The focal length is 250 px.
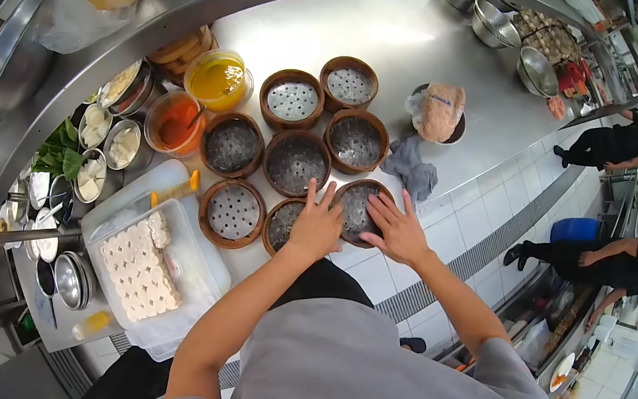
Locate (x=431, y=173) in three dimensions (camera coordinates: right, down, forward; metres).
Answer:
(0.280, -0.067, 0.583)

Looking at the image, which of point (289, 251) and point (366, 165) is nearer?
point (289, 251)

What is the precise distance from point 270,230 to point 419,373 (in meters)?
0.405

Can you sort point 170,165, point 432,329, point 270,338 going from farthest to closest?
point 432,329, point 170,165, point 270,338

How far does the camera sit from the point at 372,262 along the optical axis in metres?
1.462

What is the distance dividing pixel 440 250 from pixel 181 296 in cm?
149.0

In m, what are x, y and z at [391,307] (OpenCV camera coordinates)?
(0.431, 0.631, 1.346)

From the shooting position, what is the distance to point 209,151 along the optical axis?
52.0 cm

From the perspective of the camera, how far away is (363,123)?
57.4 centimetres

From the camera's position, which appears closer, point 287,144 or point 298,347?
point 298,347

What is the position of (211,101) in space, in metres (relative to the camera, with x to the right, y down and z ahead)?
(-0.238, -0.222, 0.495)

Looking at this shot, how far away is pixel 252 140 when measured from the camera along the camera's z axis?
53.4cm

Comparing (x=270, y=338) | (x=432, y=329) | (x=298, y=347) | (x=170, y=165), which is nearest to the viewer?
(x=298, y=347)

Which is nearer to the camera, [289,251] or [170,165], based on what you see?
[289,251]

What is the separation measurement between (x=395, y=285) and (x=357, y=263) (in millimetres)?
277

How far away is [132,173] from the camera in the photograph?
0.530 metres

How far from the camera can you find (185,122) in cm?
51.7

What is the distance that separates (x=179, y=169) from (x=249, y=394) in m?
0.491

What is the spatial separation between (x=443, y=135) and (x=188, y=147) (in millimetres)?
612

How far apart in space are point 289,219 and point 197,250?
0.217 m

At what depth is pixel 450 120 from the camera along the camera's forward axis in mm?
534

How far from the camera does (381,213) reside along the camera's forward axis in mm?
527

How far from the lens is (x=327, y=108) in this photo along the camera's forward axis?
1.977 ft
